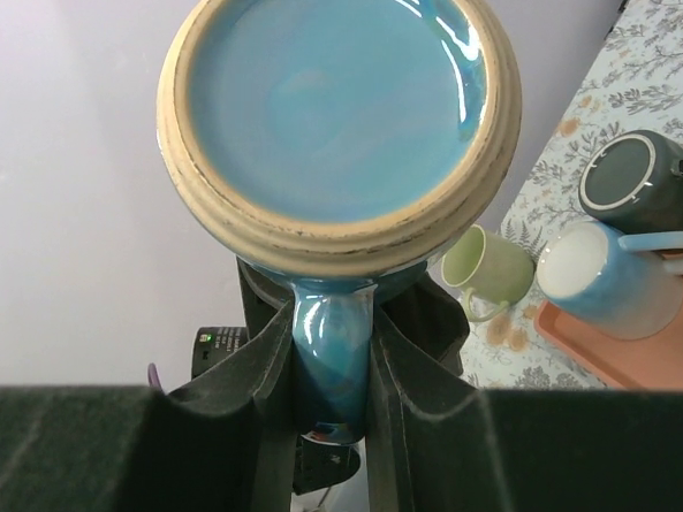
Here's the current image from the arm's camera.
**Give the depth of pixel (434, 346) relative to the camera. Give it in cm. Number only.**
17.9

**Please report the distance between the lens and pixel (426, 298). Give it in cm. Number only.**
18.5

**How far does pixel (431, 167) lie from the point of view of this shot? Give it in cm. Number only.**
9.4

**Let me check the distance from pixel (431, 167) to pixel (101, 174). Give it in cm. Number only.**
63.5

